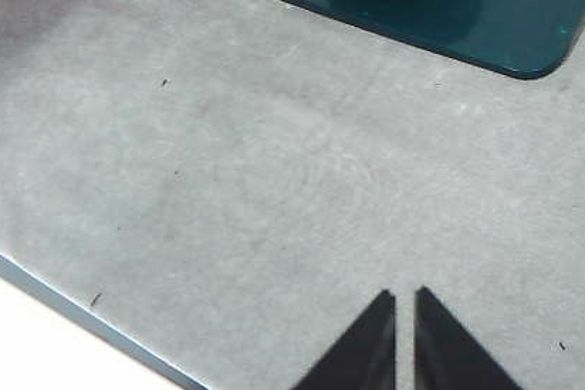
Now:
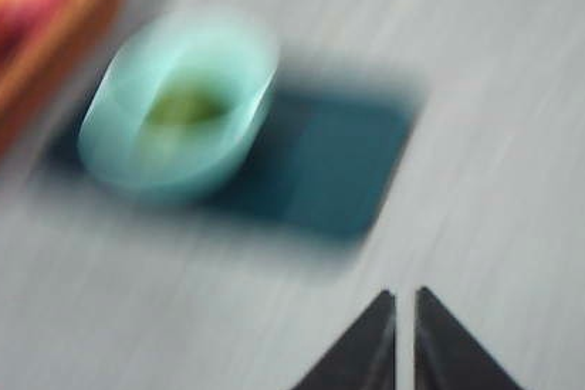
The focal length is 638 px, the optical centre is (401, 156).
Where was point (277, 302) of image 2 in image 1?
[460, 118]
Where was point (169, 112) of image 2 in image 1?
out of view
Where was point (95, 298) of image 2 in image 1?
[292, 84]
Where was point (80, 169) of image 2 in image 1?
out of view
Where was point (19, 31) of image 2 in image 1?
out of view
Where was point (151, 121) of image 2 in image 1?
out of view
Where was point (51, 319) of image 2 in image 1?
[253, 97]
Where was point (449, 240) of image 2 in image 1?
out of view
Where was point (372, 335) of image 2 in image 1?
on the gripper
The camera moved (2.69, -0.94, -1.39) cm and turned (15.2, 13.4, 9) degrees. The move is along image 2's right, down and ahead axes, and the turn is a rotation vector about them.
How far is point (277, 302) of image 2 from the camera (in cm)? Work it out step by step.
In image 1: (460, 118)
Lens distortion: small
With the camera's turn undone = (460, 118) rotated by (-15.2, -13.4, -9) degrees = (316, 293)
Disparity in x = 316 - 277 = 39 px
Pixels from centre = 316 - 401 = -85 px
Depth = (focal length * move right - pixels from centre * move ahead) / disparity = (638 * 2.69 - (-85) * (-1.39)) / 39 = (1716.22 - 118.15) / 39 = 1598.07 / 39 = 41.0 cm
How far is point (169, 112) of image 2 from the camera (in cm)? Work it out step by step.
In image 1: out of view, so can't triangulate
Depth ≈ 44.4 cm
